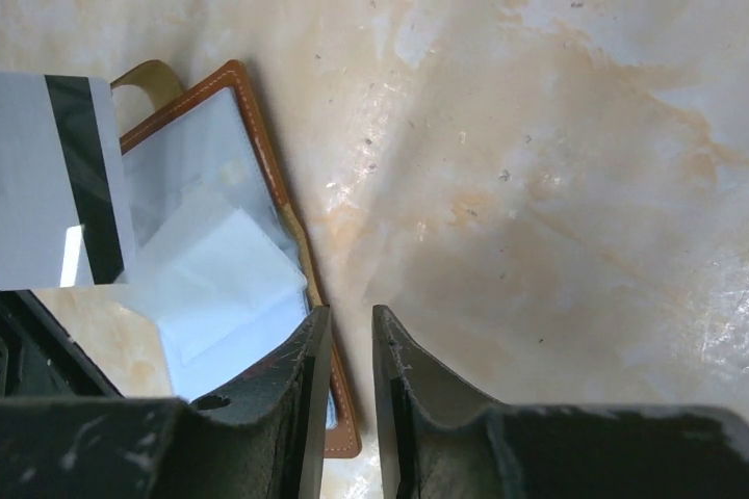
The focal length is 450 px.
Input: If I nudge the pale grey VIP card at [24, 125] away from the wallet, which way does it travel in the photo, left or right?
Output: left
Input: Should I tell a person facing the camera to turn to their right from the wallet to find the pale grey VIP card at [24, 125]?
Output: yes
